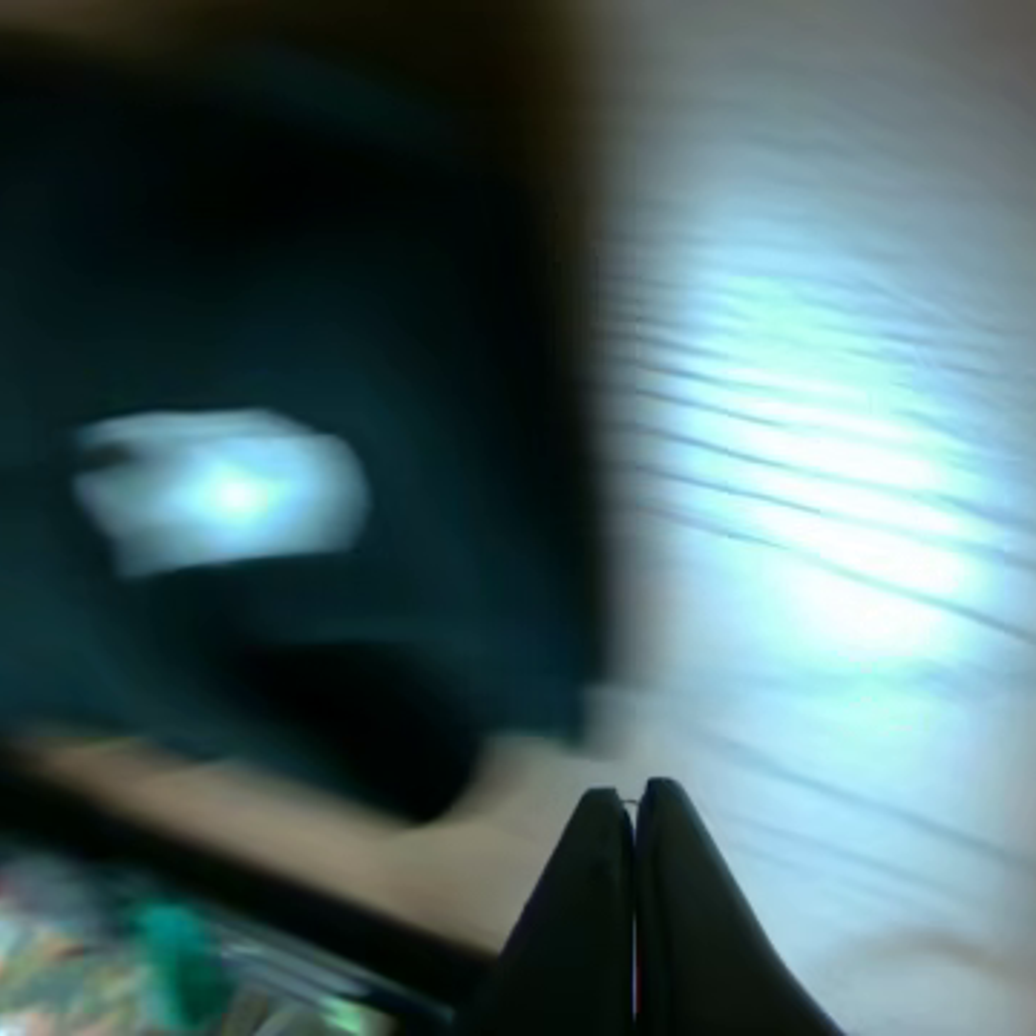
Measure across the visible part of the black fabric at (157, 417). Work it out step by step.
Real size ≈ 15.4 cm
Opposite edges: (154, 88), (160, 739)
Apparent size = √((160 - 154)² + (739 - 88)²) = 651 px
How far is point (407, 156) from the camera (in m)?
0.169
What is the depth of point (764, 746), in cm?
22.5
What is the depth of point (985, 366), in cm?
15.5
